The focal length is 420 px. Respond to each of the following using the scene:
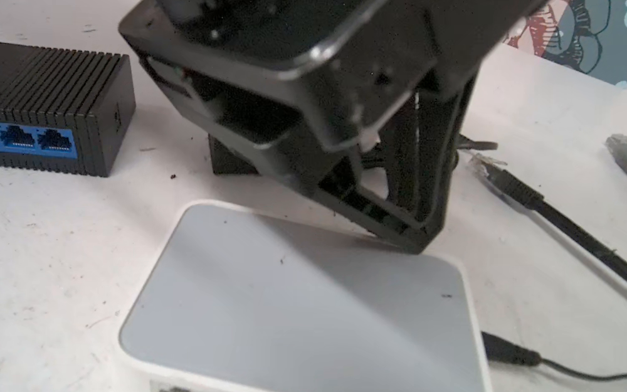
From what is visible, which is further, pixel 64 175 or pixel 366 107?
pixel 64 175

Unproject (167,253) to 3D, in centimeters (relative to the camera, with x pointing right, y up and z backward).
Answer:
(-4.5, -1.7, -12.6)

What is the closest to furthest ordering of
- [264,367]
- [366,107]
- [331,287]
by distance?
[366,107]
[264,367]
[331,287]

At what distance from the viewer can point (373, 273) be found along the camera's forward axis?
0.448ft

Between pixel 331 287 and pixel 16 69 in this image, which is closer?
pixel 331 287

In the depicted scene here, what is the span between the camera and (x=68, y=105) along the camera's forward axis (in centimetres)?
17.6

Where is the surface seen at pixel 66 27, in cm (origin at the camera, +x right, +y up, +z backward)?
(-17.9, 11.2, -31.2)

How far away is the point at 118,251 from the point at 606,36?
0.52 m

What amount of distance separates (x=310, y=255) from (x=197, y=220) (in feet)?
0.13

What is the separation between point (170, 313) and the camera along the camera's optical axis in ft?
0.36

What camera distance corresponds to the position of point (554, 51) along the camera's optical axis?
504mm

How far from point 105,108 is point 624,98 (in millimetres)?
438

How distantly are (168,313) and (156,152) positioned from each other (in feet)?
0.39

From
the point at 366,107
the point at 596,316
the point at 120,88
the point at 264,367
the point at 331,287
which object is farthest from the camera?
the point at 120,88

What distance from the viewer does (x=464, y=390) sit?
10.7cm

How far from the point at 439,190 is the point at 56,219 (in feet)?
0.47

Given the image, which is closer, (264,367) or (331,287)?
(264,367)

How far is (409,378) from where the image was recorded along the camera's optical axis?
10.8 cm

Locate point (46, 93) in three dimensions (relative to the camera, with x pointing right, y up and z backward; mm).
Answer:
(-114, 40, -180)

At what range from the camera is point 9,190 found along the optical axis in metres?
0.17

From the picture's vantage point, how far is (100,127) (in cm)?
17.9

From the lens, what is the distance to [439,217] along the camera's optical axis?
5.85 inches

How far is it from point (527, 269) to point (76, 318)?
0.600 ft
